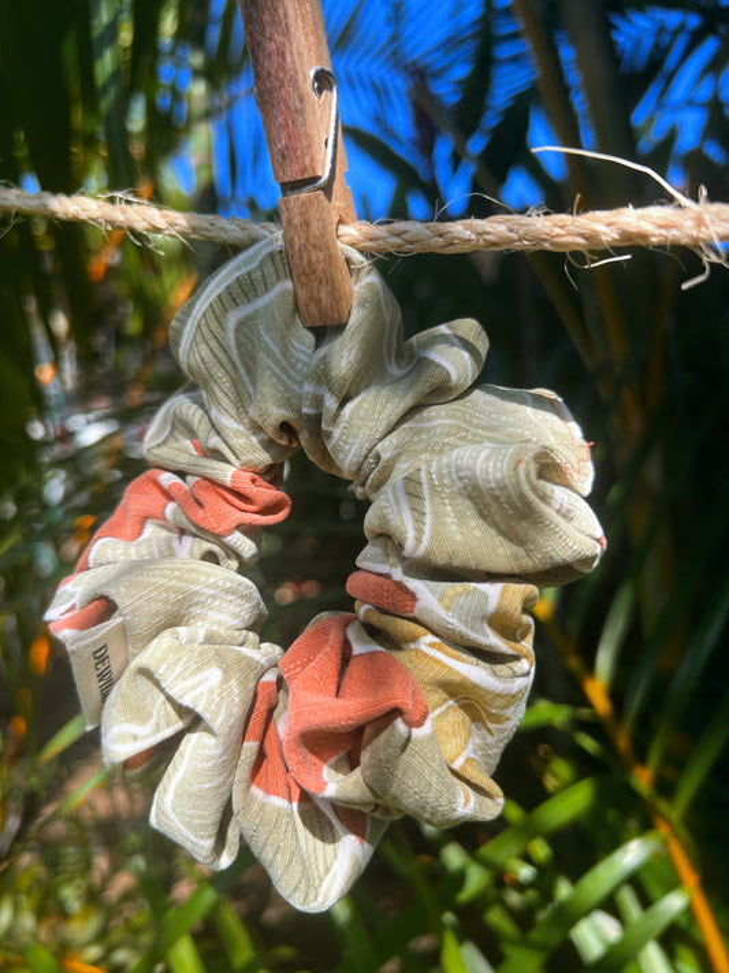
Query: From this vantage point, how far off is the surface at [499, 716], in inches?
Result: 5.5 in
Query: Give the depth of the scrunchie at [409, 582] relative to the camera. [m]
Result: 0.136 m
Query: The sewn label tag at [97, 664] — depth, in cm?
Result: 14.5 cm
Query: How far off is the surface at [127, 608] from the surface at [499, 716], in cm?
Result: 6.8 cm
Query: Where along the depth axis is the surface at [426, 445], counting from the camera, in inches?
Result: 5.4 in
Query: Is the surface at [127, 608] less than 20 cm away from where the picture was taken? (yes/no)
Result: yes
